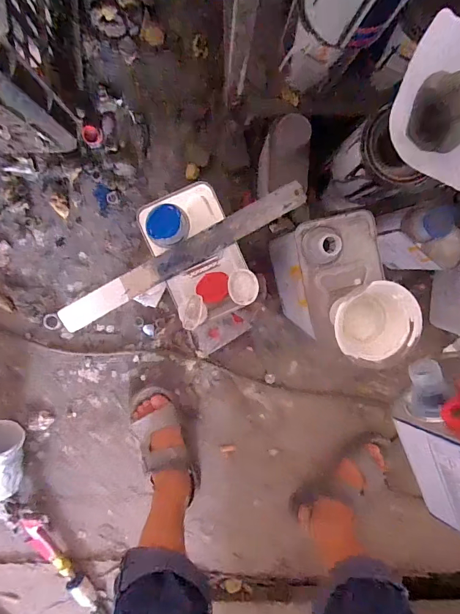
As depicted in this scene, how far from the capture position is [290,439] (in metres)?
0.804

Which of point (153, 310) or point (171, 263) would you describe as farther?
point (153, 310)

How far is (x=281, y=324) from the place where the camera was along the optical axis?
76.5cm

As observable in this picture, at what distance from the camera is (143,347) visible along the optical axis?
2.455 ft

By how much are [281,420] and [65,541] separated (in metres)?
0.526

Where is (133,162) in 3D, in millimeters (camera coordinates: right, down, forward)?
(-186, -276, 701)

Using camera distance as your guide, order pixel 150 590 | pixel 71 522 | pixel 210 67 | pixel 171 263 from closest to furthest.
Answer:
pixel 171 263, pixel 150 590, pixel 210 67, pixel 71 522

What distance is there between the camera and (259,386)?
787 millimetres

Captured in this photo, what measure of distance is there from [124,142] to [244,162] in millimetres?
230

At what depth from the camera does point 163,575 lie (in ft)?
1.794

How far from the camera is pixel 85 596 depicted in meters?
0.782

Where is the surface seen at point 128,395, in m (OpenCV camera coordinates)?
(-0.210, 0.182, 0.755)

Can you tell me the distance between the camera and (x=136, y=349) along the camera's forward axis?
747 mm

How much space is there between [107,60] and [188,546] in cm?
101.6

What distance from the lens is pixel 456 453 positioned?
31.3 cm

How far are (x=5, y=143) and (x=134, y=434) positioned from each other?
581 mm

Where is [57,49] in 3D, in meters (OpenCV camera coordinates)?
(-0.295, -0.440, 0.628)

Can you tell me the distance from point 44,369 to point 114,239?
30.4 centimetres

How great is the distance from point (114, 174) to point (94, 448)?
56.2 centimetres

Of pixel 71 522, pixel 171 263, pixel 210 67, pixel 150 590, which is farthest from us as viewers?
pixel 71 522

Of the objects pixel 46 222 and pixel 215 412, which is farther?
pixel 215 412

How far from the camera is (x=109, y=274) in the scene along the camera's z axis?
28.90 inches

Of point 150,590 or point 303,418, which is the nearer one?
point 150,590
